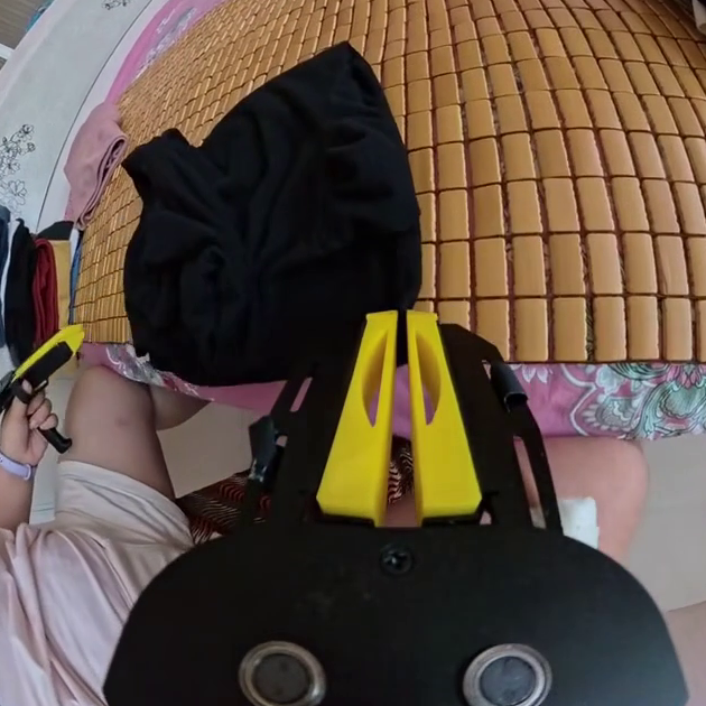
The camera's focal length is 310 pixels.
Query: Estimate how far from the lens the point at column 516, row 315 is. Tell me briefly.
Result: Estimated at 173 mm.
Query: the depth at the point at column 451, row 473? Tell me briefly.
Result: Roughly 65 mm from the viewpoint.
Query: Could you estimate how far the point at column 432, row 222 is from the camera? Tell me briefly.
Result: I'd estimate 199 mm.
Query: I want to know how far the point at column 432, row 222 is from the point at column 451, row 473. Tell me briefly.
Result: 181 mm or so.
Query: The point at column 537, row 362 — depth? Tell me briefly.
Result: It's roughly 169 mm from the lens.
